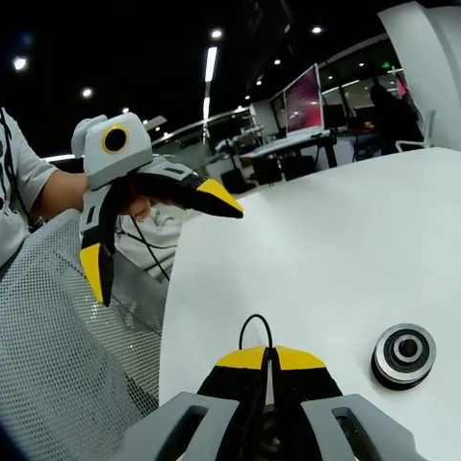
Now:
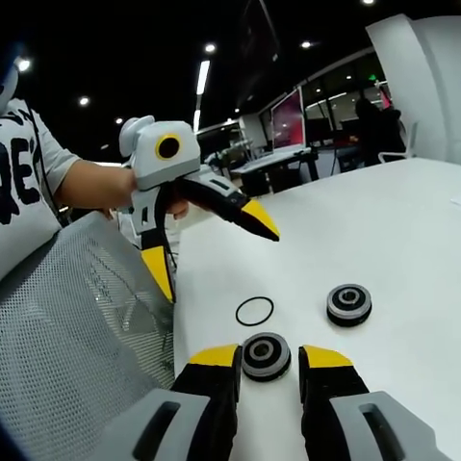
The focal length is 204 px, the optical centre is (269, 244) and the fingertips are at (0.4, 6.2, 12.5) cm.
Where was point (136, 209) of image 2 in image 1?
[85, 209]
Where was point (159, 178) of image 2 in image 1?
[109, 174]
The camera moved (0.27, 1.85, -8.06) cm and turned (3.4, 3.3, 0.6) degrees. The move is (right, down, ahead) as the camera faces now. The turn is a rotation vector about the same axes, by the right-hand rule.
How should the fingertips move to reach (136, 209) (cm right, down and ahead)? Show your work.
Same point in image 1: (85, 209)
Lens distortion: too large to triangulate
Depth ≈ 17.3 cm
Right of the camera ≈ -13.5 cm
Down from the camera ≈ -3.6 cm
Offset = (right, down, depth) − fingertips = (-13.5, -3.6, 17.3) − (0.4, 6.2, 12.5) = (-13.9, -9.8, 4.8) cm
Between the fingers? no
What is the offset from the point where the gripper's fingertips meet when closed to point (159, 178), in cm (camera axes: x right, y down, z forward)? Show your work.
Same point in image 1: (109, 174)
Lens distortion: too large to triangulate
Depth ≈ 18.7 cm
Right of the camera ≈ -11.8 cm
Down from the camera ≈ -7.0 cm
Offset = (right, down, depth) − fingertips = (-11.8, -7.0, 18.7) − (0.4, 6.2, 12.5) = (-12.2, -13.2, 6.2) cm
Between the fingers? no
